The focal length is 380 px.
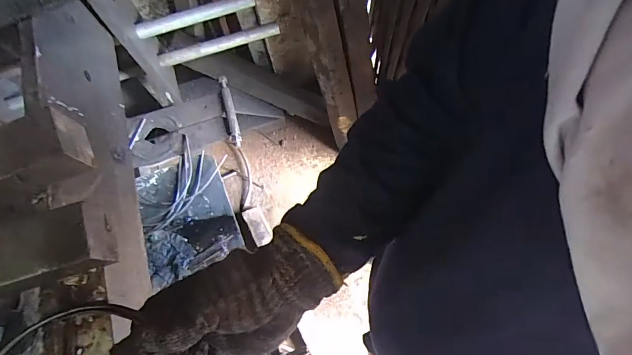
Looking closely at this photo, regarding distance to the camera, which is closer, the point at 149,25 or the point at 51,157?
the point at 51,157

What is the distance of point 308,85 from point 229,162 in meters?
0.391

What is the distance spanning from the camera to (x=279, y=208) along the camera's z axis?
4.356 feet

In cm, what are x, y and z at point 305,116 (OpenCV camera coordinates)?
(-3.7, -21.1, 132.9)

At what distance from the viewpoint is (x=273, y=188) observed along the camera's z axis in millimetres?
1342

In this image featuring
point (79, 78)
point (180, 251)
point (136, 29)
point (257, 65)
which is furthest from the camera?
point (257, 65)

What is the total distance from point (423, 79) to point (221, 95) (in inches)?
30.75

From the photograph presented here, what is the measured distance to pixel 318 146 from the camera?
1387 millimetres

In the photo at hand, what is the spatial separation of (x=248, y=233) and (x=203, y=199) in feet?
1.100

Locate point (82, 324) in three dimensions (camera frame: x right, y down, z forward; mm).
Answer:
(-198, 125, 324)

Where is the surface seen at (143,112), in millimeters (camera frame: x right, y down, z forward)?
(-449, -169, 998)

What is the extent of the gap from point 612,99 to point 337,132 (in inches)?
43.72

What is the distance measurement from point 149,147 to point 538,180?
94.7 centimetres

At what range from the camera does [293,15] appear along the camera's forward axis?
1082mm

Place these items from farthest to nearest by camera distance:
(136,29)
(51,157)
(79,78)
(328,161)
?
(328,161) > (136,29) > (79,78) > (51,157)

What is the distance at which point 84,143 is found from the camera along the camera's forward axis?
14.62 inches

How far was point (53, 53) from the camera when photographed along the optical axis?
0.436 meters

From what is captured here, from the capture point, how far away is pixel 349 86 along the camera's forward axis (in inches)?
43.42

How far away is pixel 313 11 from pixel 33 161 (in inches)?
28.31

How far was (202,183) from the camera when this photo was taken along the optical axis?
94.5 centimetres

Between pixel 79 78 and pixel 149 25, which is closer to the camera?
pixel 79 78

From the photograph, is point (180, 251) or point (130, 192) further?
point (180, 251)

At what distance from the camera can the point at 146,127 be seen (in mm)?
984
